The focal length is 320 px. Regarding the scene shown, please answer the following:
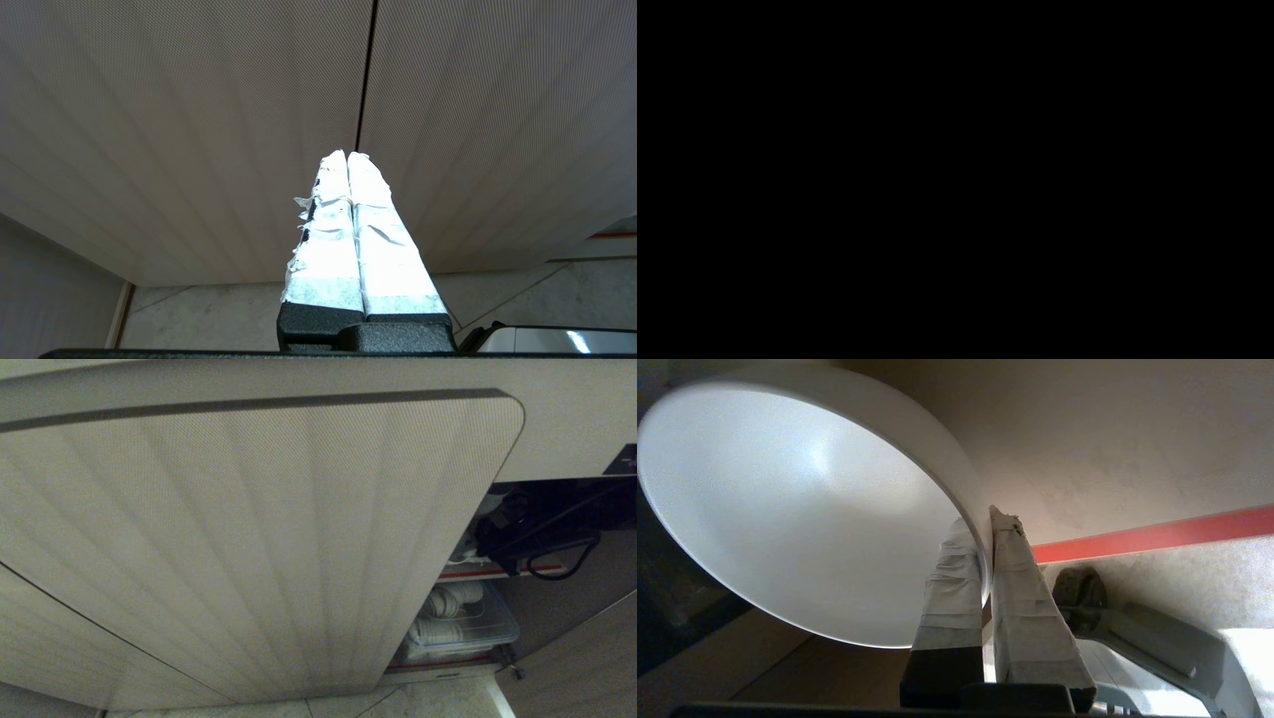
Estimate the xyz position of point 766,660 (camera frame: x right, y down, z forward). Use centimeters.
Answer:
(-33.4, 21.0, 55.4)

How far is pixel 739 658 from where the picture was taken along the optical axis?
1.750 ft

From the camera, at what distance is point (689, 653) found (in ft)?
1.626

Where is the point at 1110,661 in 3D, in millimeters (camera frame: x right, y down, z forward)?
(242, 190, 496)

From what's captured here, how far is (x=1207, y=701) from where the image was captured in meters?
0.458

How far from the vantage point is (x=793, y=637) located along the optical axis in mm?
574

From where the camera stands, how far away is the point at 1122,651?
18.79 inches

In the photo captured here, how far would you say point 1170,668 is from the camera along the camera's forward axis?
0.471m

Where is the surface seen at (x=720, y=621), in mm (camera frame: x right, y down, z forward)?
(-397, 137, 531)

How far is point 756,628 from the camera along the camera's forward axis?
55.5cm

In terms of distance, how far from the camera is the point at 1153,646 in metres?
0.493

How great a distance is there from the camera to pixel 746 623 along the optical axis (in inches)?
21.46
